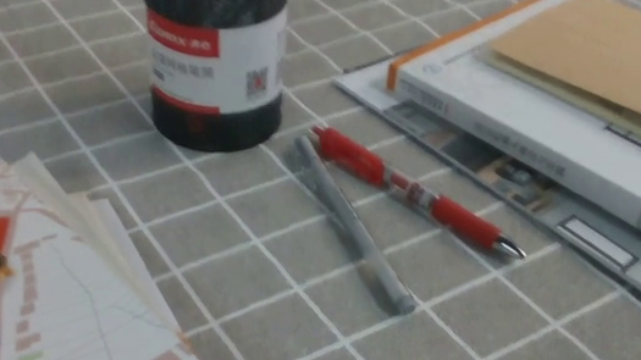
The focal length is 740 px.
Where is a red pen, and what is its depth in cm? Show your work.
Location: (354, 158)
Edges: (318, 137), (522, 258)
Apparent size = √((522 - 318)² + (258 - 137)²) = 237 px
Physical size ≈ 14.0 cm
Distance = focal length × physical size / apparent size = 740 × 14.0 / 237 = 43.7 cm
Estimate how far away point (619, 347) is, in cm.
34.7
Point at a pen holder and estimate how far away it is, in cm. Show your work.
Location: (216, 34)
Edges: (152, 60), (281, 60)
Apparent size = 281 - 152 = 129 px
Physical size ≈ 7.4 cm
Distance = focal length × physical size / apparent size = 740 × 7.4 / 129 = 42.4 cm
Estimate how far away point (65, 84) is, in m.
0.493
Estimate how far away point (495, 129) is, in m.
0.445
